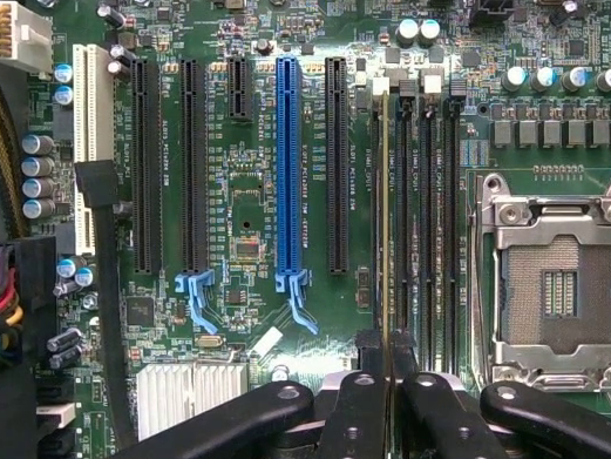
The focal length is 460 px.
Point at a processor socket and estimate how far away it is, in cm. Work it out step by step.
Position in the image: (567, 329)
Opposite edges: (561, 196), (565, 390)
Size in the image = √((565 - 561)² + (390 - 196)²) = 194 px
True size ≈ 8.4 cm
Distance = focal length × true size / size in the image = 460 × 8.4 / 194 = 19.9 cm
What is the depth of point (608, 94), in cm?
20.0
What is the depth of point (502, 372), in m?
0.198
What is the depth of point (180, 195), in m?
0.201
